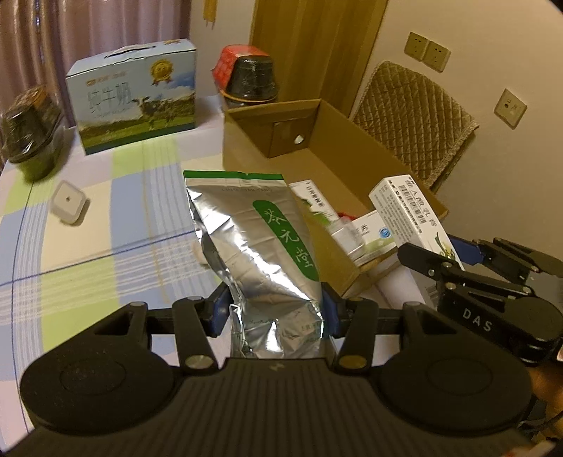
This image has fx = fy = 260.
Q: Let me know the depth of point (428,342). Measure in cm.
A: That's 6.1 centimeters.
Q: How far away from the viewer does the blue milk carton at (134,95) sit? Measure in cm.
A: That's 42.9 centimeters.
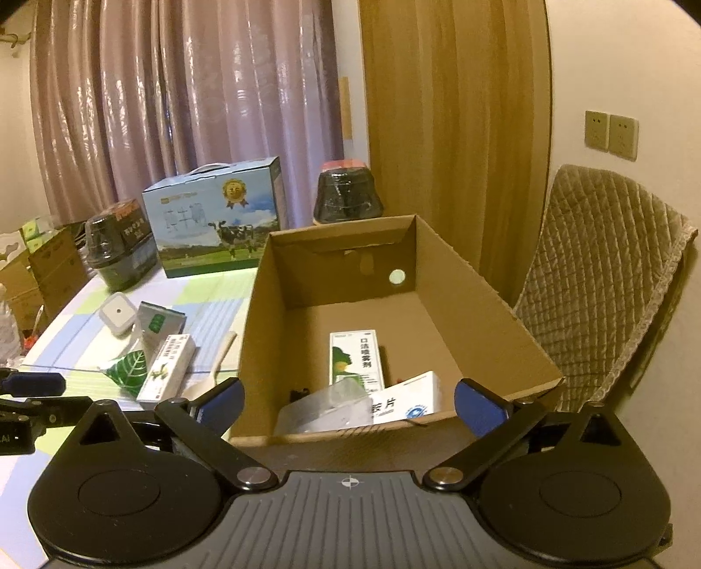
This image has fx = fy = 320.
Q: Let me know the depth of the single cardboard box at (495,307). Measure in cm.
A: That's 26.3 centimeters.
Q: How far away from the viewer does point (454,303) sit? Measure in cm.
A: That's 36.2 centimeters.
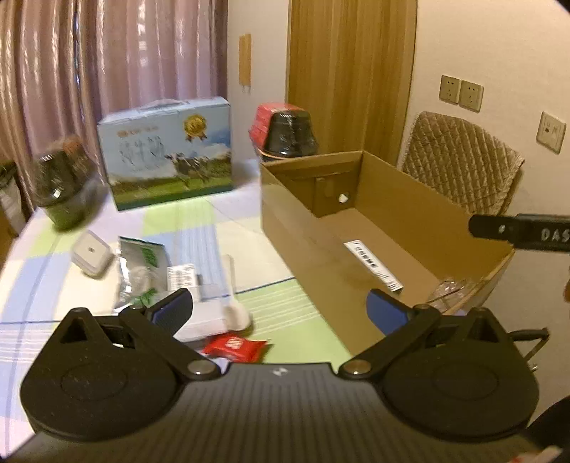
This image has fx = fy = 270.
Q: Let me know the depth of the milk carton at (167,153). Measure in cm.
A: That's 48.7 centimeters.
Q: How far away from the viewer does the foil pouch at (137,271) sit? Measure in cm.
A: That's 31.9 centimeters.
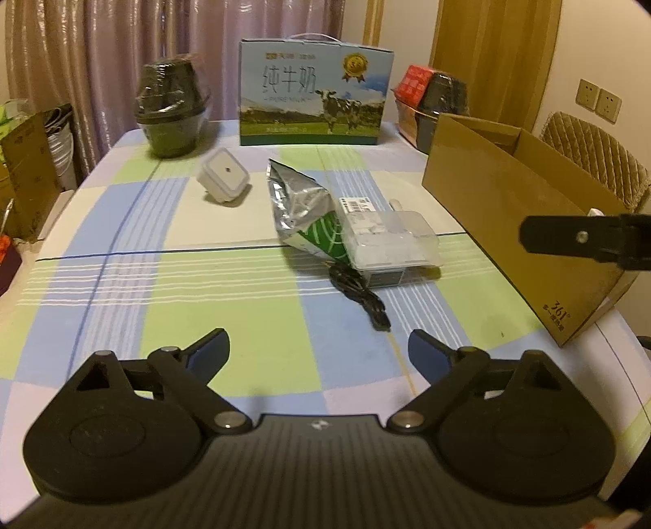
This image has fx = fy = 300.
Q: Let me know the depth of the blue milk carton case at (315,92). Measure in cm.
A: That's 48.0 centimeters.
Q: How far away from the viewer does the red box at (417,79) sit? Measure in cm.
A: That's 52.4 centimeters.
